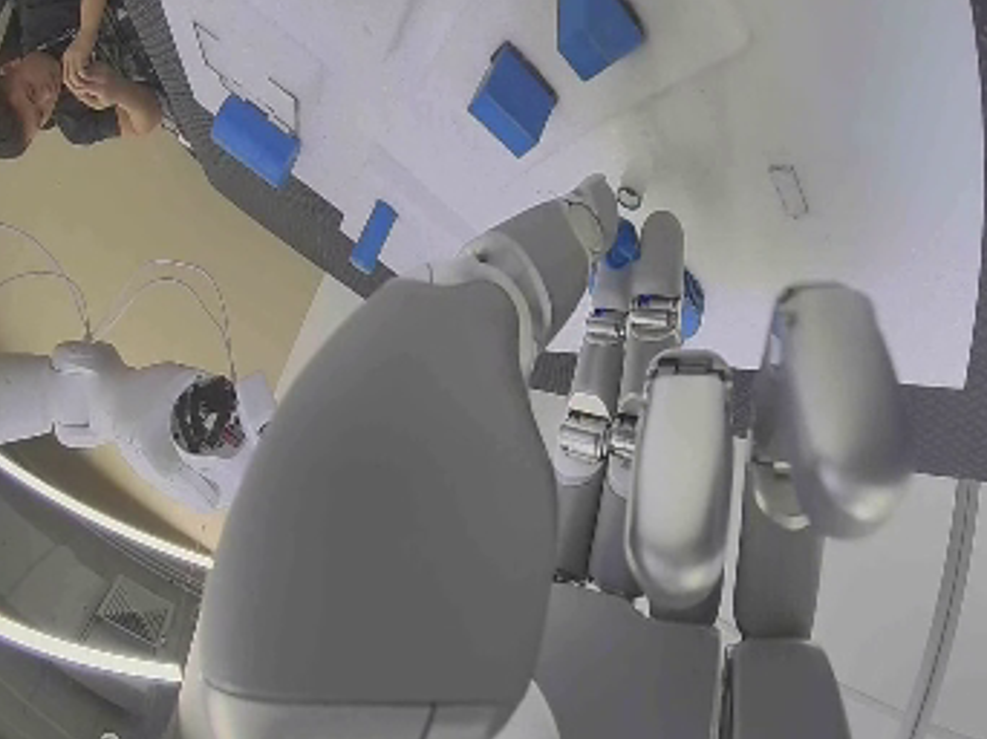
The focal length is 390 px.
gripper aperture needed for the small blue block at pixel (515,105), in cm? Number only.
2.1
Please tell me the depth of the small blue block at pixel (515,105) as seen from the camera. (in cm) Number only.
10.5
